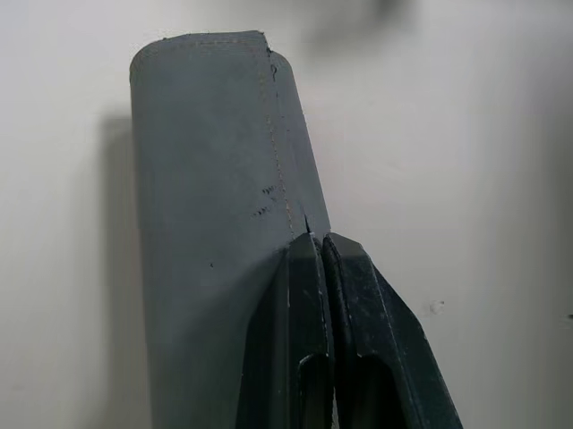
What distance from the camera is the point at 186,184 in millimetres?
103

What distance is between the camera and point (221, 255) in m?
0.095

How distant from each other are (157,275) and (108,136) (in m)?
0.087

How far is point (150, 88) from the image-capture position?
0.118 m

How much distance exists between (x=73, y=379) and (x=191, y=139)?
8.8cm

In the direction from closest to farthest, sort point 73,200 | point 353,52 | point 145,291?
point 145,291, point 73,200, point 353,52

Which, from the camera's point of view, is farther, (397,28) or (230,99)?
(397,28)

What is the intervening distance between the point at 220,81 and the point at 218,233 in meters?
0.052

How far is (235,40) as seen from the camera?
0.122 metres

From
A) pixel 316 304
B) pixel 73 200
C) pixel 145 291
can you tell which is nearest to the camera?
pixel 316 304

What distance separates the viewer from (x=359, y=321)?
62 millimetres

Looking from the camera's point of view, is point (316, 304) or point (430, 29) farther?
point (430, 29)

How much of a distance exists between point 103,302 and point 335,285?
0.306ft

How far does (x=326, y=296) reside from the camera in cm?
7.1

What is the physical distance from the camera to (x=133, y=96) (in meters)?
0.122

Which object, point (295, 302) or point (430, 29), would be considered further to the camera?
point (430, 29)

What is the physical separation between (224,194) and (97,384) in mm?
77

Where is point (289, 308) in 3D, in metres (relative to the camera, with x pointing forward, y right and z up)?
(0.065, 0.000, -0.017)

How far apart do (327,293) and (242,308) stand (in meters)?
0.027

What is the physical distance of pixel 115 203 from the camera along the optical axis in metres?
0.140

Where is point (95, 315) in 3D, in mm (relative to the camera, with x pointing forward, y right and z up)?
(121, -67, -35)

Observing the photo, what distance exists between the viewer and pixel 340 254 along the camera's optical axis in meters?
0.077

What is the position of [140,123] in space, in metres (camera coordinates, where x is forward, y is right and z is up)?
(0.116, -0.048, 0.030)
